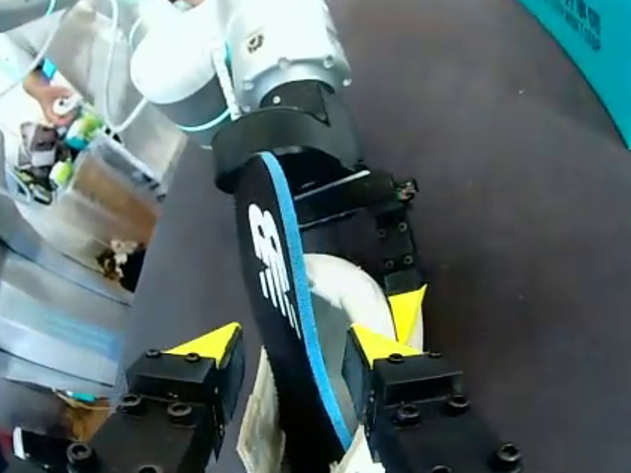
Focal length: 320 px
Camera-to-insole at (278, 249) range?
Approximately 13.1 centimeters.
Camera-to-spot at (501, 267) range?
Approximately 20.9 centimeters.
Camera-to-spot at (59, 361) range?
Approximately 50.8 centimeters.
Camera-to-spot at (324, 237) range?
Approximately 30.4 centimeters.
